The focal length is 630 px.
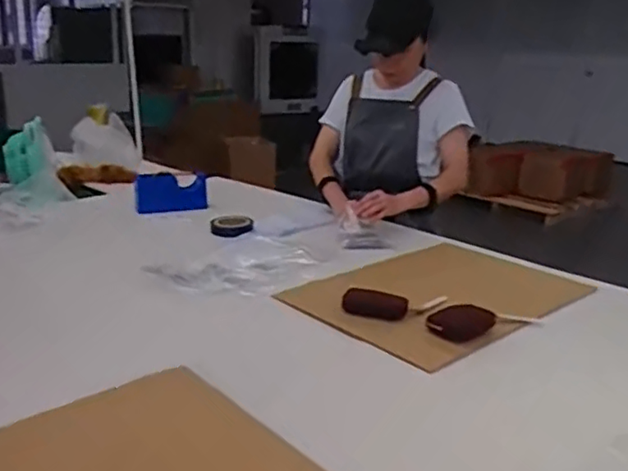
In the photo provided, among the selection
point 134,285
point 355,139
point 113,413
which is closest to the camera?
point 113,413

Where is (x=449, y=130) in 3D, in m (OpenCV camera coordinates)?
(0.353, -0.276, 1.685)

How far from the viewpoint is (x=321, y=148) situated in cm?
176.8

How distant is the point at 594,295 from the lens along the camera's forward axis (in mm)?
1190

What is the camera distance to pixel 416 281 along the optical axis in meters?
1.254

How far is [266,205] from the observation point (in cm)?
172.4

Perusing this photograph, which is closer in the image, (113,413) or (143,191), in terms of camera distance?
(113,413)

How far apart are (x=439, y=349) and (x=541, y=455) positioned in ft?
0.760

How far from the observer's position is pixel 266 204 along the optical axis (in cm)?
172.4

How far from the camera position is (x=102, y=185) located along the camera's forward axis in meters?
1.943

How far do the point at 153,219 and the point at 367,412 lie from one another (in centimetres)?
90.4

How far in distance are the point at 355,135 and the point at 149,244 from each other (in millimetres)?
635

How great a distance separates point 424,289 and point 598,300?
0.308 m

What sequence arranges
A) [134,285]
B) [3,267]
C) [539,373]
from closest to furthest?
[539,373], [3,267], [134,285]

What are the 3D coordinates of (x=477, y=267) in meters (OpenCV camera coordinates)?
(0.314, 0.062, 1.244)

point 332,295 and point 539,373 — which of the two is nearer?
point 539,373

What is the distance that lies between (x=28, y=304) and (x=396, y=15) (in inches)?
45.16

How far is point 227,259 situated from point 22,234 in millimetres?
527

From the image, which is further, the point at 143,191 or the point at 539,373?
the point at 143,191

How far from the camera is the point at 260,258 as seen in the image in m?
1.410

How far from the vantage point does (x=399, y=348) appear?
3.389 feet

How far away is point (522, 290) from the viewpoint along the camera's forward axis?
3.939 ft

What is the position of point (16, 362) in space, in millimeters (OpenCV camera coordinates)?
(-718, 306, 1491)
